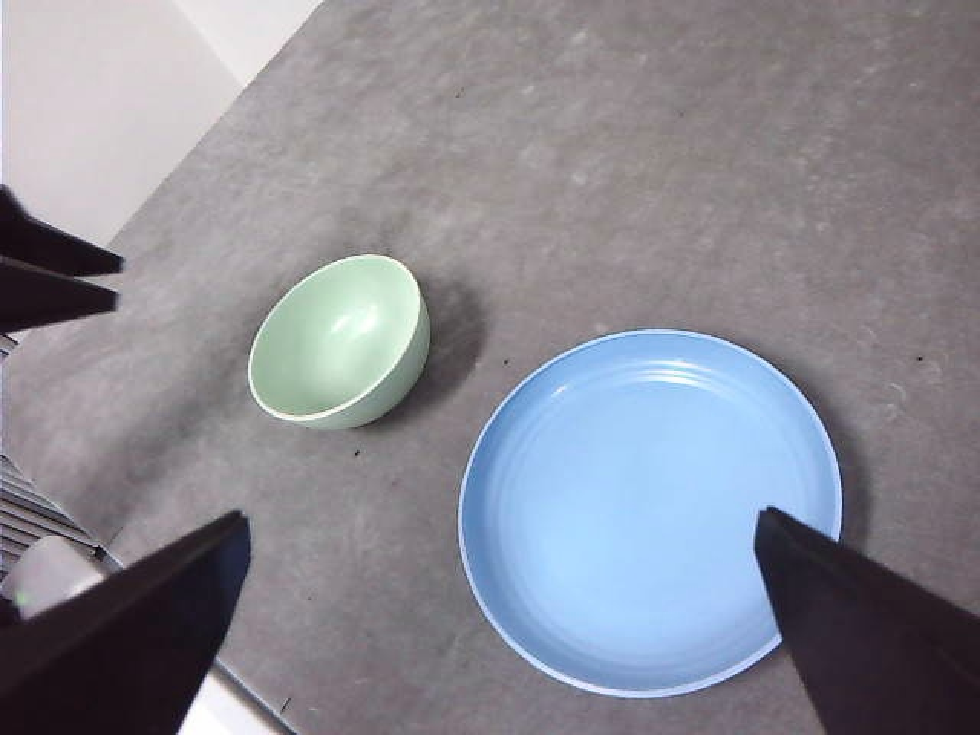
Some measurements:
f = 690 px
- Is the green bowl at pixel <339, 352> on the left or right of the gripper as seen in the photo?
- left
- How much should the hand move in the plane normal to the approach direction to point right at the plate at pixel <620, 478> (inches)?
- 2.6 inches right, 5.0 inches down
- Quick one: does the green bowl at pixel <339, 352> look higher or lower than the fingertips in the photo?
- higher
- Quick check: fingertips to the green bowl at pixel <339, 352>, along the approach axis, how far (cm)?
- 40.2 centimetres
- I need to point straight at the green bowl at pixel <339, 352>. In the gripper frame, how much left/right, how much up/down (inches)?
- 5.0 inches left, 4.5 inches down
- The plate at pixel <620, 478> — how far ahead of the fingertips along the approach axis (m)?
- 0.234 metres
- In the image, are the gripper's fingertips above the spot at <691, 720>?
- yes
